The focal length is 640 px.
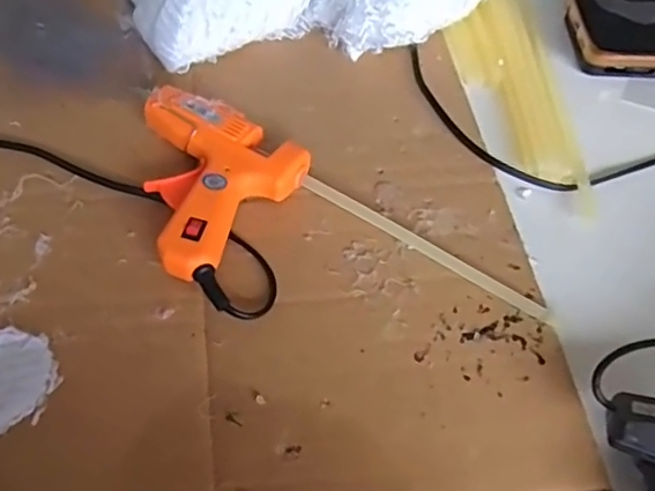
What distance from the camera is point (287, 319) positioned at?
0.352m

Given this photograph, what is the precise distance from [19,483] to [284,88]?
311 millimetres

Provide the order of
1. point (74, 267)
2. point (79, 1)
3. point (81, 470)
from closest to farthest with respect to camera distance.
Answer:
point (81, 470)
point (74, 267)
point (79, 1)

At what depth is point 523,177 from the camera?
0.437 meters

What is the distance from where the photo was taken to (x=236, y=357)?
0.338 m

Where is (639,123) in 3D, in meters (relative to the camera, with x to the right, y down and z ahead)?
(0.225, -0.088, 0.507)

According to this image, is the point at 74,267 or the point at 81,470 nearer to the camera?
the point at 81,470

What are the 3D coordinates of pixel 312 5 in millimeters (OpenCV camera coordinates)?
(-13, -180, 497)

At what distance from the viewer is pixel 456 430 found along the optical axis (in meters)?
0.328

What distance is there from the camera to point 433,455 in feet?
1.050

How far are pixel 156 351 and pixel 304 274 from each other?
95mm

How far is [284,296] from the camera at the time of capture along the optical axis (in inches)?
14.16

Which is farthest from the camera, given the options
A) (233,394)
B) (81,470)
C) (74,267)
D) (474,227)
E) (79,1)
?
(79,1)

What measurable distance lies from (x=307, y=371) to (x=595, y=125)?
0.325m

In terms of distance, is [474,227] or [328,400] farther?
[474,227]

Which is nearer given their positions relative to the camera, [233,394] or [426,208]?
[233,394]

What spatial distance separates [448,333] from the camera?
359 mm

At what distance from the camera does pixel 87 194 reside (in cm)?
39.2

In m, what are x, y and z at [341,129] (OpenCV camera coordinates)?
(0.008, -0.077, 0.444)

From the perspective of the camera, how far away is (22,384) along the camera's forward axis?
12.09 inches

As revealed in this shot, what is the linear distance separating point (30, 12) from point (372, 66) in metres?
0.266

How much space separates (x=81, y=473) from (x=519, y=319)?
245 millimetres

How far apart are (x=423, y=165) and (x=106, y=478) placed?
10.67 inches
